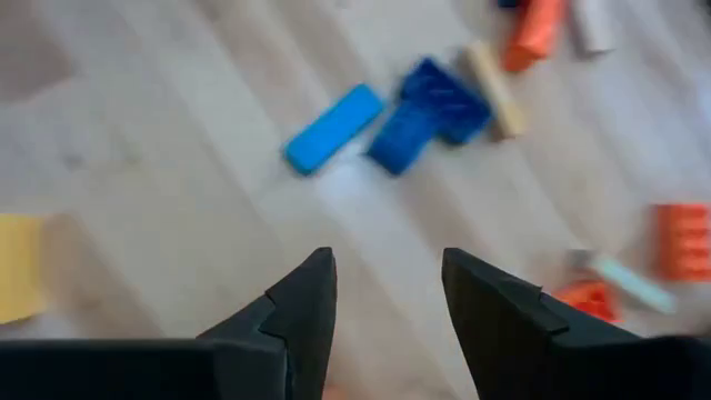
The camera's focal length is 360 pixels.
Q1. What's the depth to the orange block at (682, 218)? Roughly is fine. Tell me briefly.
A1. Close to 293 mm.

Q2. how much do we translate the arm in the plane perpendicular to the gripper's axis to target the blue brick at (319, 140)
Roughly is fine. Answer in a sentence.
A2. 39 mm to the left and 7 mm up should do it.

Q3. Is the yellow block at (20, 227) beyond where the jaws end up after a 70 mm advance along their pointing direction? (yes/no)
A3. Yes.

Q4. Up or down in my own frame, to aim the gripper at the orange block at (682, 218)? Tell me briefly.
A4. Move down.

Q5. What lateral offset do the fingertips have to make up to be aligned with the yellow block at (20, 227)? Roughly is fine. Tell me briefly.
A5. About 220 mm to the left.

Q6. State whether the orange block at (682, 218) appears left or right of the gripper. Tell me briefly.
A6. Looks like right.

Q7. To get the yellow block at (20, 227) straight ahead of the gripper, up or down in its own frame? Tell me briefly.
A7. It's down.

